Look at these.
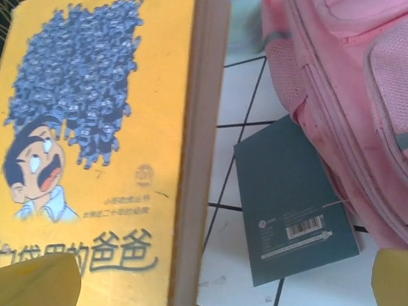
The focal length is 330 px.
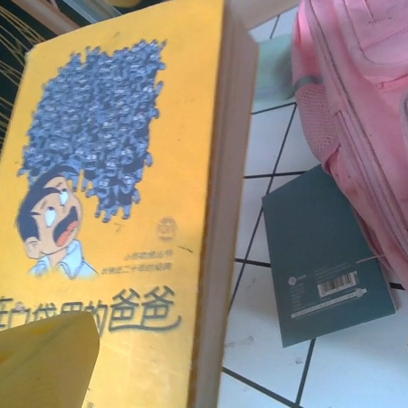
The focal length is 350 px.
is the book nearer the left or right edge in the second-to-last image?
Left.

